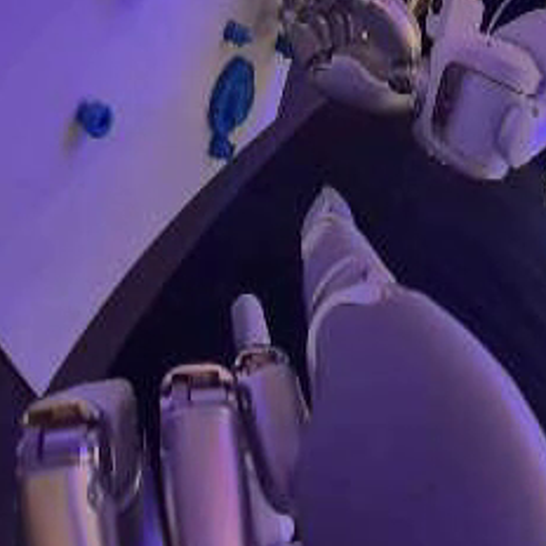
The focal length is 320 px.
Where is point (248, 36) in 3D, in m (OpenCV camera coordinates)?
(-0.026, -0.154, 0.241)

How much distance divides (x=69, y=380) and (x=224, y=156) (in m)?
0.216

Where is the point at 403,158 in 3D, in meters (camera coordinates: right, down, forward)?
(0.583, -0.446, 1.371)

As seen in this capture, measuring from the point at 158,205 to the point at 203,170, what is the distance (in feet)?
0.233

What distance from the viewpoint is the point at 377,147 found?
4.473ft

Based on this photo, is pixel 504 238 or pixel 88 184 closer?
pixel 88 184

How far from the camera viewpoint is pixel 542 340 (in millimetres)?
963

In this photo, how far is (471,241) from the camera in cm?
117.3

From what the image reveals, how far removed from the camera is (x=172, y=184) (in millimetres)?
282

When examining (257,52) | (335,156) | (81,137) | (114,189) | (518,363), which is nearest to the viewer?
(81,137)

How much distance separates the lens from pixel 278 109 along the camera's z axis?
465 mm

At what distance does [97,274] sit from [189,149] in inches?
4.59

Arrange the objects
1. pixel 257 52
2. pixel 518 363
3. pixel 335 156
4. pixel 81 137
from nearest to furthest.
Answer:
pixel 81 137 → pixel 257 52 → pixel 518 363 → pixel 335 156

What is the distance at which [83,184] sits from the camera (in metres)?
0.175

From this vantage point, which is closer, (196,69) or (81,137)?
(81,137)

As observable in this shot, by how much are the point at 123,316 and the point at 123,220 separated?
9.9 cm

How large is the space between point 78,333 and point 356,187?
1076mm

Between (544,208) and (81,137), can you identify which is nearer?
(81,137)

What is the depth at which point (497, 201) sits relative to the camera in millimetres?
1446

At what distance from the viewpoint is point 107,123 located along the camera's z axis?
14.4cm

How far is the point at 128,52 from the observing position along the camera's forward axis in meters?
0.161

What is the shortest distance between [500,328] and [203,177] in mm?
1101

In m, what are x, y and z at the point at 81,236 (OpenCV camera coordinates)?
(-0.124, -0.023, 0.191)
